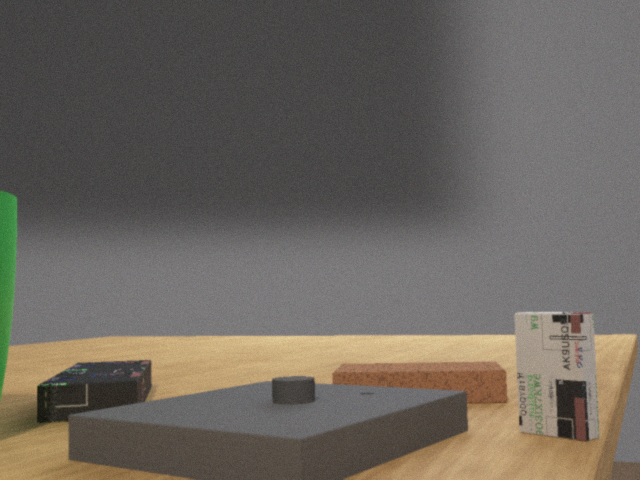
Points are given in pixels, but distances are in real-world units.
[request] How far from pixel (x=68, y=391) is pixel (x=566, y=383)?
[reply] ~32.7 centimeters
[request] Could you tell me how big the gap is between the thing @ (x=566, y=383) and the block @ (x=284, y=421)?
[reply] ~3.0 centimeters
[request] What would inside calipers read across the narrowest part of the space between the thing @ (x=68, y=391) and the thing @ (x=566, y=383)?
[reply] ~25.9 centimeters
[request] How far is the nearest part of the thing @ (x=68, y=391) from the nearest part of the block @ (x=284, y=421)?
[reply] ~7.3 centimeters
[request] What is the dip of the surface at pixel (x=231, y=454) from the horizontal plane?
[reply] ~90 deg
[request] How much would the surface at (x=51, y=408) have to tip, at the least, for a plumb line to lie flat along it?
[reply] ~0 deg
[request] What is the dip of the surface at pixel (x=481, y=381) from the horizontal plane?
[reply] ~90 deg
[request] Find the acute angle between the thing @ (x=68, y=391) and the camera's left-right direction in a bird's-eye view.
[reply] ~81 deg
